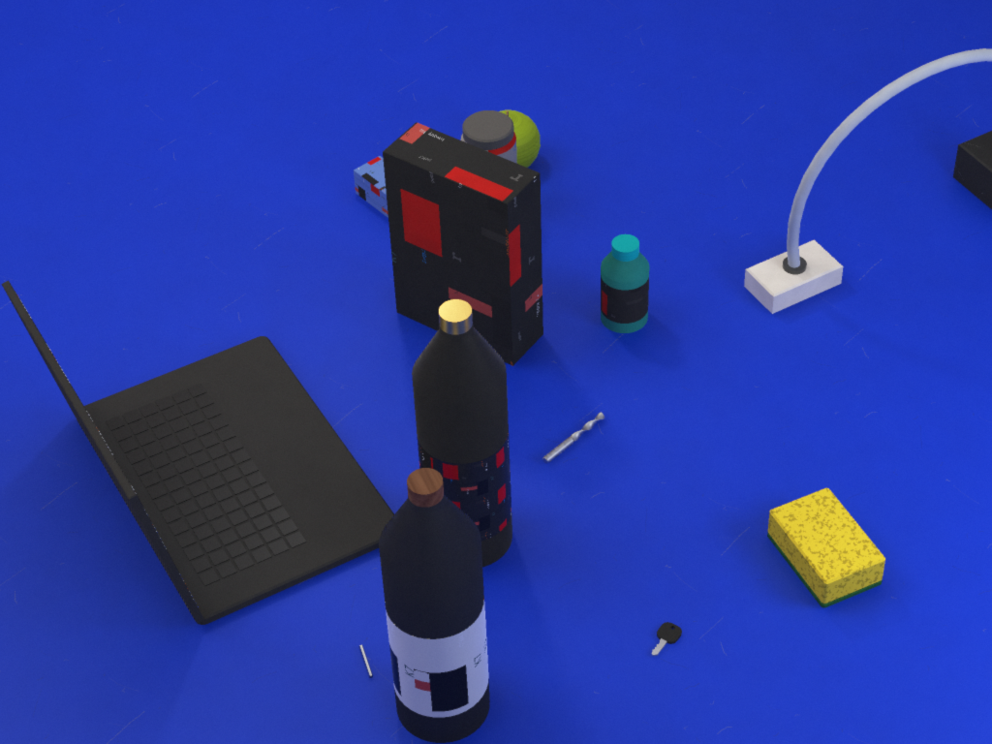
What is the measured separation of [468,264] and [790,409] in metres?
0.38

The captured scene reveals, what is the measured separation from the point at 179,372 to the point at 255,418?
11.5 cm

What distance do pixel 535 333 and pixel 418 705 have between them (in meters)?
0.54

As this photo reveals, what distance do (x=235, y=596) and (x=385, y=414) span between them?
0.29 meters

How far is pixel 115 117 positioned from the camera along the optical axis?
257.1 cm

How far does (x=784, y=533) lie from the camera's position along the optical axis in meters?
2.00

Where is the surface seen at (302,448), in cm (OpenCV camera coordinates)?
(-20.3, 8.0, 213.7)

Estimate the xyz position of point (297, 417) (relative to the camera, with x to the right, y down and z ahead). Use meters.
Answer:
(-0.211, 0.048, 2.169)

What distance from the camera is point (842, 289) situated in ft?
7.56

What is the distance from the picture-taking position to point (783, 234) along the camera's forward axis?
7.783 feet

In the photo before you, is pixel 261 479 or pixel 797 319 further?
pixel 797 319

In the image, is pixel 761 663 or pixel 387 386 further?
pixel 387 386

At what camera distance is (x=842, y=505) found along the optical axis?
202.3 cm

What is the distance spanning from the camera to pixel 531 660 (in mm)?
1946

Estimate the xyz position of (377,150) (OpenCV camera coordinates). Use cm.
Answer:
(-14.6, -27.2, 250.7)

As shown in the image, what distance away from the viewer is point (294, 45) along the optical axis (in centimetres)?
267.0

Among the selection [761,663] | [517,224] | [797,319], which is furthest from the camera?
[797,319]

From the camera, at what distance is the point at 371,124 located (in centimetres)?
254.5

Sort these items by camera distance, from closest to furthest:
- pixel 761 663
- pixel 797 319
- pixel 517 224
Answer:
pixel 761 663 → pixel 517 224 → pixel 797 319

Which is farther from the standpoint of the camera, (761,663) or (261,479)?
(261,479)

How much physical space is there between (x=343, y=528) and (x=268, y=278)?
407mm

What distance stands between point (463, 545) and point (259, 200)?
844mm

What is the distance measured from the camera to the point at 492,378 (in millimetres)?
1873
